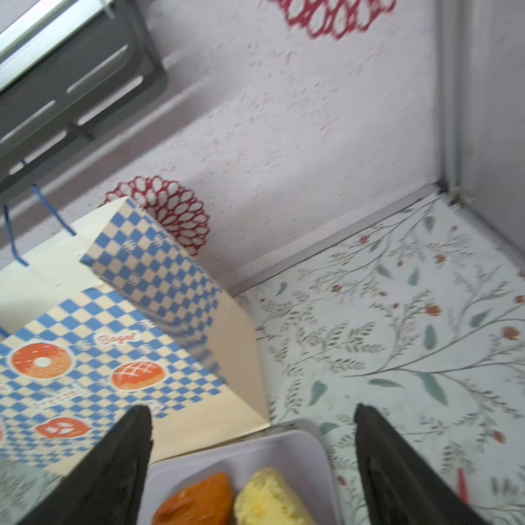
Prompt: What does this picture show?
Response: It shows a gripper's view of a pale tray with two bread-like items, next to a checked bakery-style bag on a floral-patterned surface.

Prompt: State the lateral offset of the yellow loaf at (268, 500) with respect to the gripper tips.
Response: 1.7 cm right

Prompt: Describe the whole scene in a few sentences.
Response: A paper bag with a blue and cream checked pattern and pictures of baked goods stands on a surface covered in a leafy floral print. In front of it is a pale tray holding an orange-brown item and a yellow item, with two dark gripper fingers reaching in from the bottom edge. Behind is a white wall with red lacy round decorations, and a dark grey rack-like object is at the upper left.

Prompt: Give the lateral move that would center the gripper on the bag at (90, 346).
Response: 13.6 cm left

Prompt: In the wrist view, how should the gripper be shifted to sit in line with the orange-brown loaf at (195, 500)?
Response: 6.5 cm left; 30.2 cm down

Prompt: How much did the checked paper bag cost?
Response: Can't tell from the photo.

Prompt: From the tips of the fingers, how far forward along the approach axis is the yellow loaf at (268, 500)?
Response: roughly 9.2 cm

